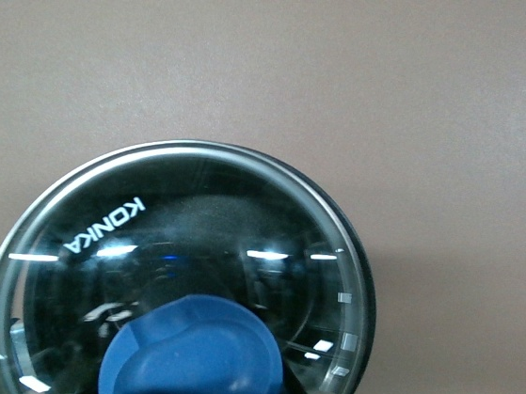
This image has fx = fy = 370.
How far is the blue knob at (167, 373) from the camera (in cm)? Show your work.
True size: about 6.1 cm
Edges: (100, 373), (283, 373)
Apparent size = 283 - 100 = 183 px
Depth = focal length * true size / apparent size = 370 * 6.1 / 183 = 12.3 cm
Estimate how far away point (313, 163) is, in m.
0.25
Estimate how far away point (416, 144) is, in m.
0.25
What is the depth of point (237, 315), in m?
0.13
